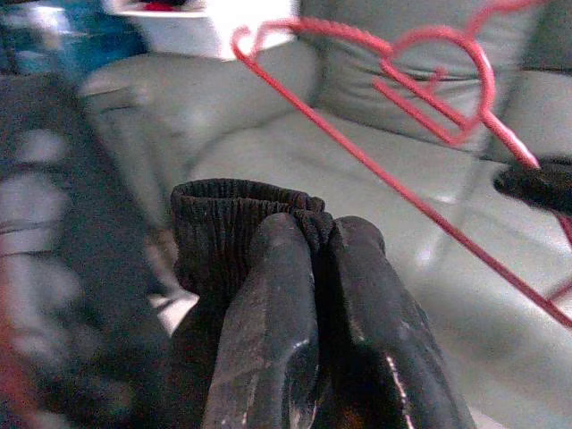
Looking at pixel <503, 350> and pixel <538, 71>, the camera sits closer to pixel <503, 350>.
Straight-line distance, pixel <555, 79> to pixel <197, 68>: 85 cm.
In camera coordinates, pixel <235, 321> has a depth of 6 cm.
